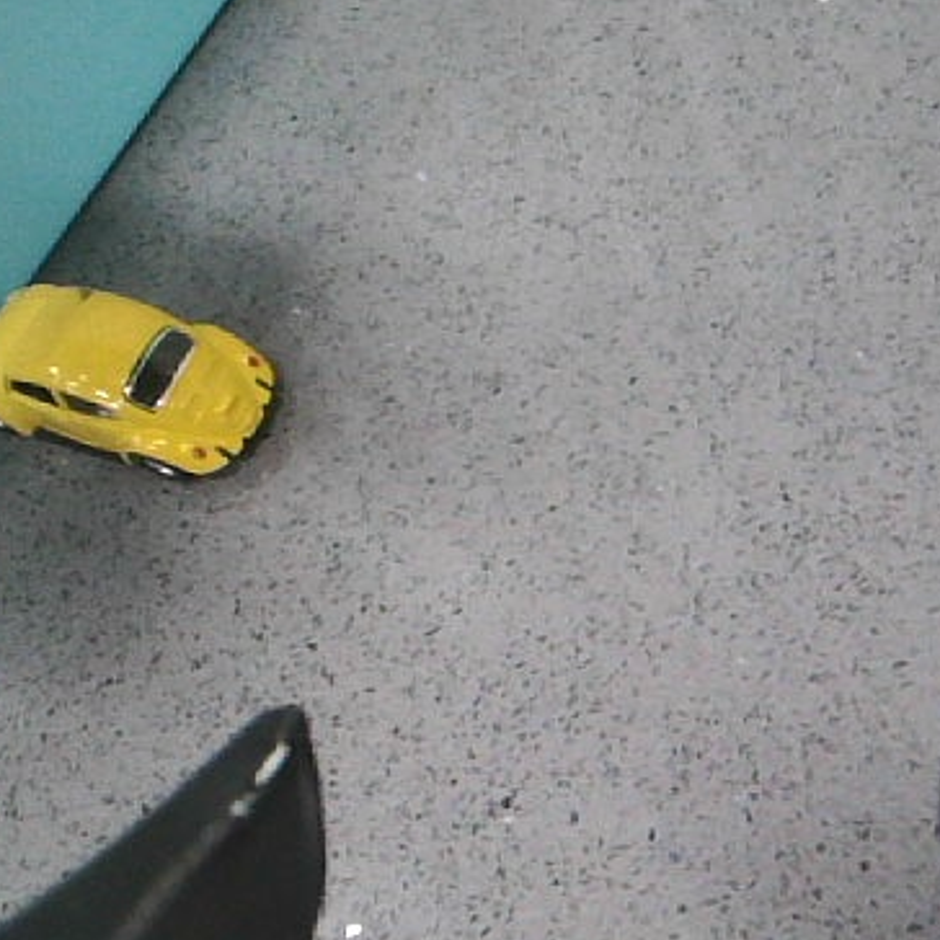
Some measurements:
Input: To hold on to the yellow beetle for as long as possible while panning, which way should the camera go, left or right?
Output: left
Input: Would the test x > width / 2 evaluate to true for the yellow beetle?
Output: no
